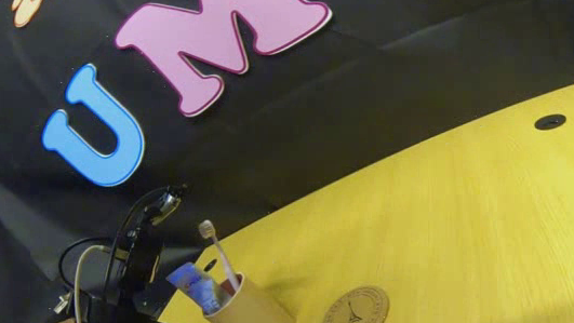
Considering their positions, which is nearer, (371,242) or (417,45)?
(371,242)

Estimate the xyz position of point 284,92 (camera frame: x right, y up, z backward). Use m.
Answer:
(-0.008, 0.152, -0.659)

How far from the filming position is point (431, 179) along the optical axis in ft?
1.61

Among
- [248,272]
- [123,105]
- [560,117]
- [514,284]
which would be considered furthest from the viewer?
[123,105]

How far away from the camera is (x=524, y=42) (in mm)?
481

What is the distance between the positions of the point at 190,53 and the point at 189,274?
48.1cm

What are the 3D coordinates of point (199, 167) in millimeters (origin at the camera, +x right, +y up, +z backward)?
(-205, -9, -799)

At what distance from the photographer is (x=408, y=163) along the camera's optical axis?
1.978 ft

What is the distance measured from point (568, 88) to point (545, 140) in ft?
0.74

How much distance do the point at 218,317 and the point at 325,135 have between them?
17.94 inches

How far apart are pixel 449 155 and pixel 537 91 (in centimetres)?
24.6

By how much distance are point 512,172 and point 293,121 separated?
427 mm

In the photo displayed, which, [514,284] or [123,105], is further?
[123,105]

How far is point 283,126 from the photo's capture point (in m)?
0.70

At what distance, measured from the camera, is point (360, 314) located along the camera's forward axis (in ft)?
1.06

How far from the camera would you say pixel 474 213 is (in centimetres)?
35.3

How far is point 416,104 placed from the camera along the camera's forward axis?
0.61 metres

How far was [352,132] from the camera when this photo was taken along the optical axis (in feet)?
2.23

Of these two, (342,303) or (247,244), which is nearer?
(342,303)

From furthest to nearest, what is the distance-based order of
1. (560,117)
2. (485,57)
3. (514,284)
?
(485,57) > (560,117) > (514,284)

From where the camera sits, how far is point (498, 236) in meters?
0.29

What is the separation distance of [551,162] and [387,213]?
0.818 feet

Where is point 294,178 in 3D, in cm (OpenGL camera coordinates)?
(1.7, -4.4, -77.4)
